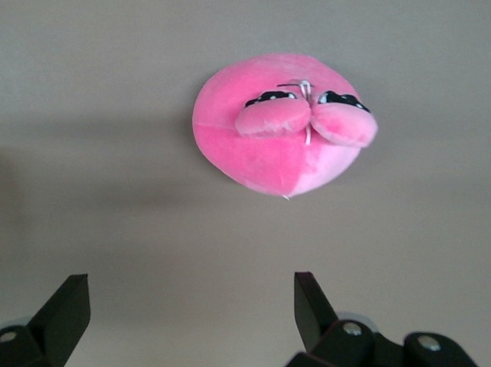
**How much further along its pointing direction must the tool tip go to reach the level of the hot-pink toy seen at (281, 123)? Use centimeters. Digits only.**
10.7

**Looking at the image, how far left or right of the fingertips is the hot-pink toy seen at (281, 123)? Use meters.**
right 0.062

